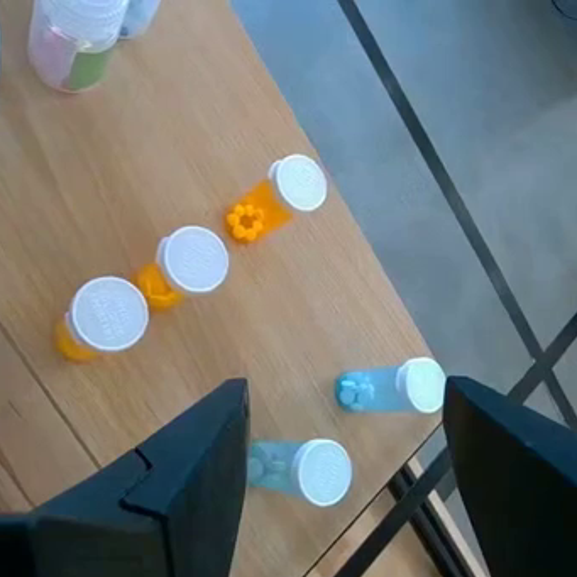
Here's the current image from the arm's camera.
1. Sighting down the gripper, is the white cap seen at (110, 313) within 0.035 m of that line? (yes/no)
no
2. Please report the left/right offset of the yellow bottle seen at (286, 195) from the gripper. [m]
left: 0.02 m
3. Determine the axial distance between the fingertips and the white cap seen at (110, 313). [m]
0.08 m
4. Still short of the yellow bottle seen at (286, 195) after the jaws advance 0.3 m straight ahead? (yes/no)
no
